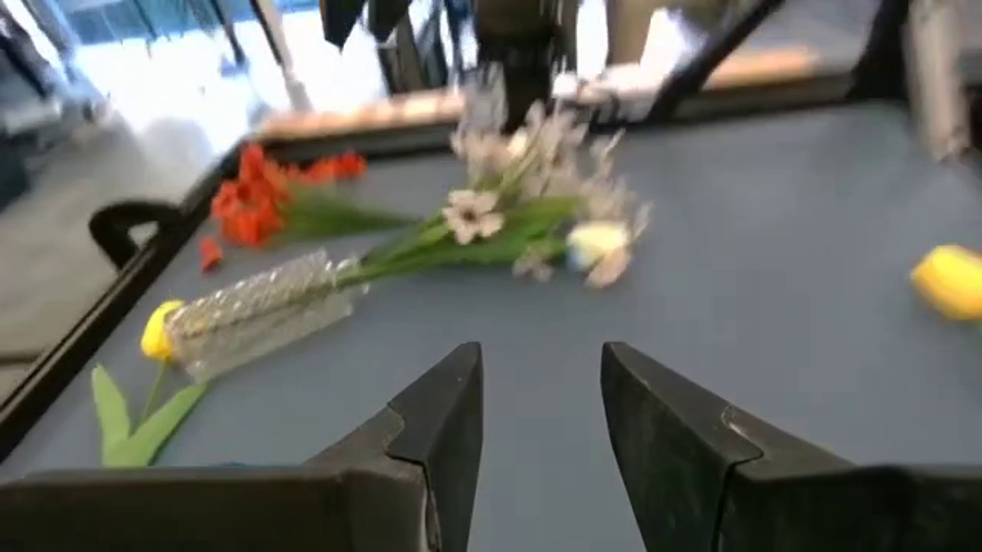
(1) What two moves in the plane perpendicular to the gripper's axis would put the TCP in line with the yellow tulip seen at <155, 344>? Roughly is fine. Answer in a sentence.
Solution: Shift 26cm to the left and 11cm down.
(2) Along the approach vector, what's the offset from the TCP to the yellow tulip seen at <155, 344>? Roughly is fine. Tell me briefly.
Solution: 22cm or so.
